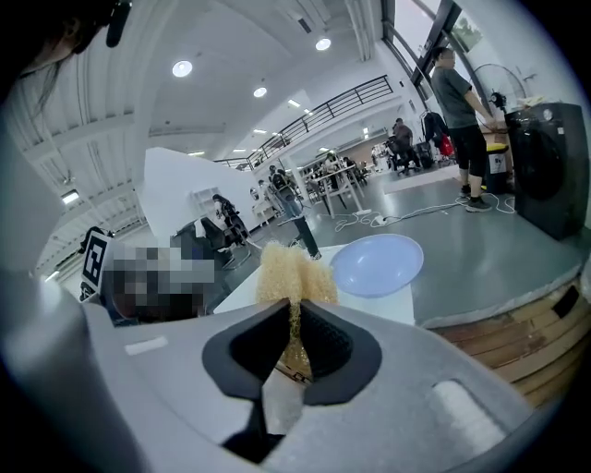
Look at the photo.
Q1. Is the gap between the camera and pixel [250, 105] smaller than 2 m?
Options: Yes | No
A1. No

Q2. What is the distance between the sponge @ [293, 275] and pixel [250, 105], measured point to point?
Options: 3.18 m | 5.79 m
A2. 5.79 m

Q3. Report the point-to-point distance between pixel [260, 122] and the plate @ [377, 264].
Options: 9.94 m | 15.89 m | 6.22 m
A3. 6.22 m

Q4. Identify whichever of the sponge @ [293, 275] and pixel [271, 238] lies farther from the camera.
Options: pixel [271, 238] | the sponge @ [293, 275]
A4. pixel [271, 238]

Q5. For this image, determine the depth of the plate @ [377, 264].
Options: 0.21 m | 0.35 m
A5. 0.35 m

